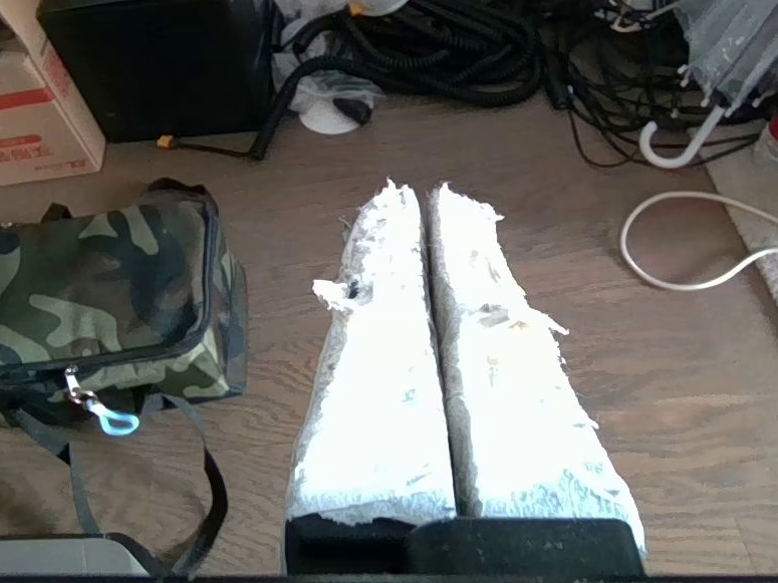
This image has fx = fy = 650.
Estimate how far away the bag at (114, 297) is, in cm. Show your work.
Actual size: about 33.2 cm
Opposite edges: (1, 414), (211, 199)
Apparent size = sqrt((211 - 1)^2 + (414 - 199)^2) = 301 px
Depth = focal length * actual size / apparent size = 650 * 33.2 / 301 = 71.7 cm
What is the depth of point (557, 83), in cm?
102.2
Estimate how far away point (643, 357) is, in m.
0.778
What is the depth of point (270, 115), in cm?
103.8
